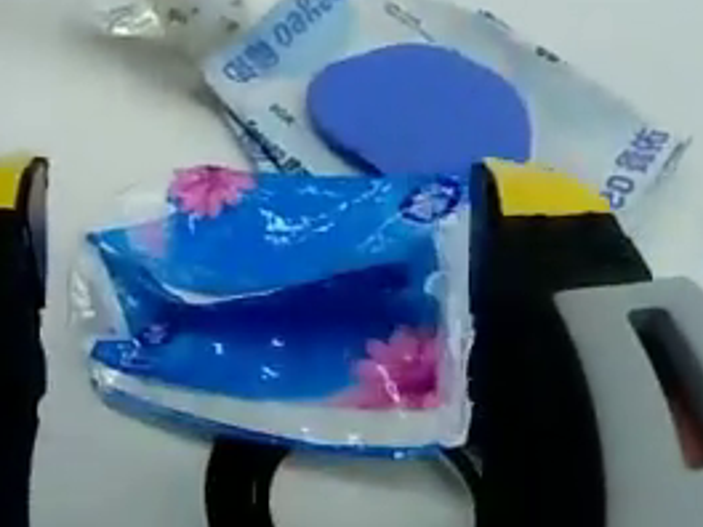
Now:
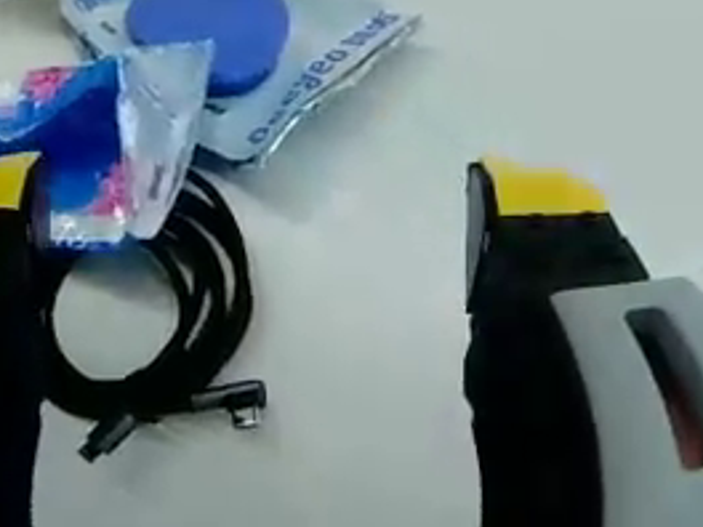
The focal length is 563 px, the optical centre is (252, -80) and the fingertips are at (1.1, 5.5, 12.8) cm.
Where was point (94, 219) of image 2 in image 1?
[356, 414]
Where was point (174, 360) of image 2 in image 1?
out of view
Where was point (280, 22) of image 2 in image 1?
[521, 126]
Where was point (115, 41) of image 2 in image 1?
[296, 135]
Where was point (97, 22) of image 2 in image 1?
[265, 105]
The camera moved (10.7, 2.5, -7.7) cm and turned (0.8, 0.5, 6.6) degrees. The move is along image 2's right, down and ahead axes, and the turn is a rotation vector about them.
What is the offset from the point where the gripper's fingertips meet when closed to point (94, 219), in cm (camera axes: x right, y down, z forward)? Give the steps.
Same point in image 1: (356, 414)
Lens distortion: too large to triangulate
Estimated depth ≈ 19.1 cm
Right of the camera ≈ -6.2 cm
Down from the camera ≈ 11.7 cm
From the fingertips = (right, down, depth) - fingertips = (-6.2, 11.7, 19.1) - (1.1, 5.5, 12.8) = (-7.3, 6.2, 6.3) cm
Would closing now pinch that exact spot? no
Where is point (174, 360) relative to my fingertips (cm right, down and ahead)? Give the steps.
Same point in image 1: out of view, so can't triangulate
Estimated depth ≈ 14.2 cm
Right of the camera ≈ -2.6 cm
Down from the camera ≈ 14.5 cm
From the fingertips = (right, down, depth) - fingertips = (-2.6, 14.5, 14.2) - (1.1, 5.5, 12.8) = (-3.7, 9.0, 1.4) cm
Would closing now pinch that exact spot? no
